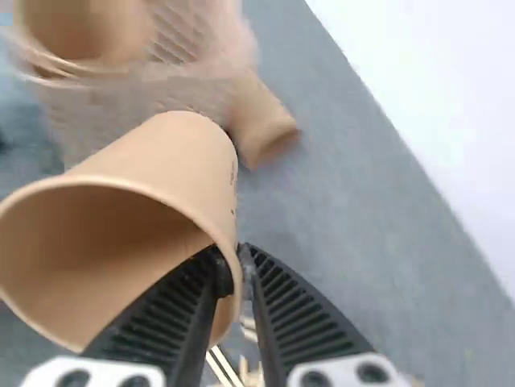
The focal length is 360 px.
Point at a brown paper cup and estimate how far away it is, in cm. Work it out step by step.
Location: (261, 128)
Endpoints: (234, 97), (279, 154)
Size in pixels = sqrt((279 - 234)^2 + (154 - 97)^2) = 73 px
Real size: about 8.2 cm
Depth = focal length * real size / size in pixels = 360 * 8.2 / 73 = 40.4 cm
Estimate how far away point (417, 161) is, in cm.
48.1
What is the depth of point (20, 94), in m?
0.374
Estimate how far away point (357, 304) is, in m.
0.392
